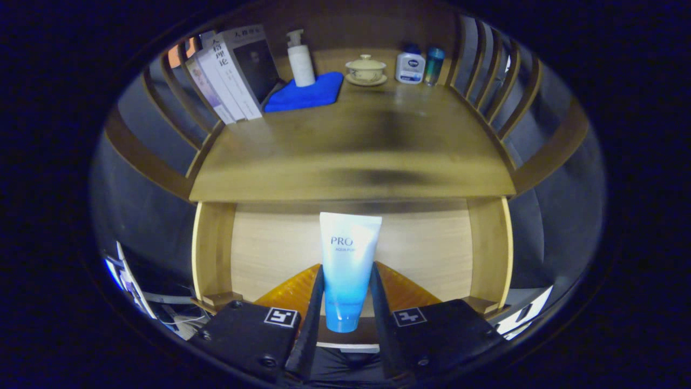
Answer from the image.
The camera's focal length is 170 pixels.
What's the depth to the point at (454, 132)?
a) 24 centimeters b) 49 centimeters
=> a
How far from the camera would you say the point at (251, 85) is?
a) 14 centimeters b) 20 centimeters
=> b
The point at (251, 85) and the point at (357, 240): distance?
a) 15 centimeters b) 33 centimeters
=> b
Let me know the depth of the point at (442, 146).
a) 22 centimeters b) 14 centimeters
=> a
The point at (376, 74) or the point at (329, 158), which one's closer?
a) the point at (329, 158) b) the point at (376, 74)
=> a
